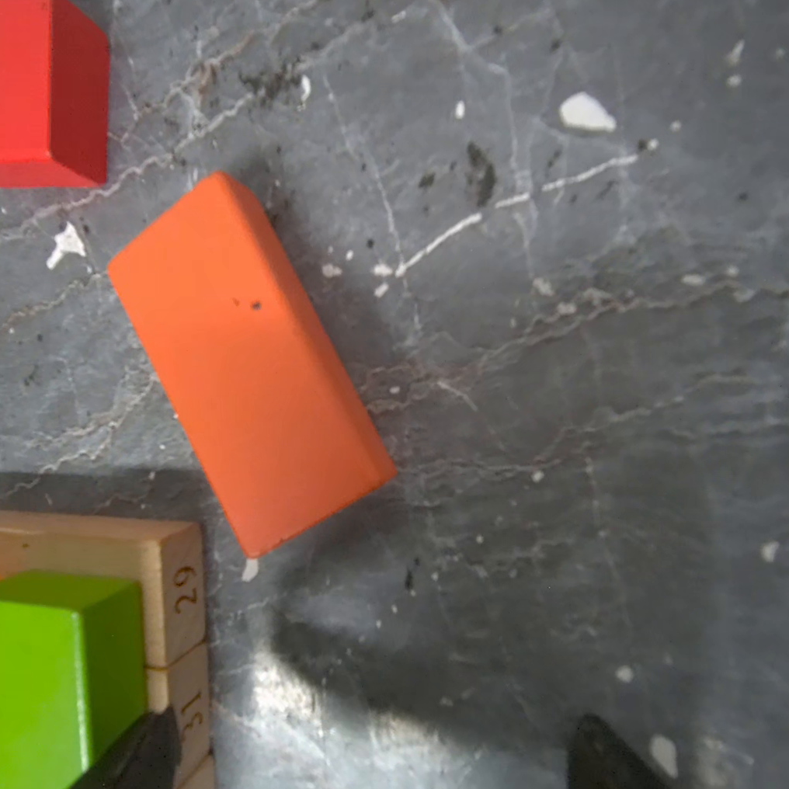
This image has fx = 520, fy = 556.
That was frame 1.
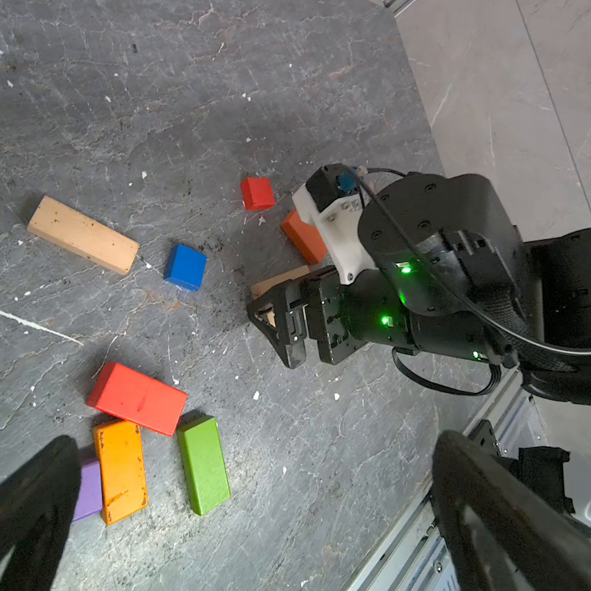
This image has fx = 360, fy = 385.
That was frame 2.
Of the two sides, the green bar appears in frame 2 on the left.
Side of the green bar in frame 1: left.
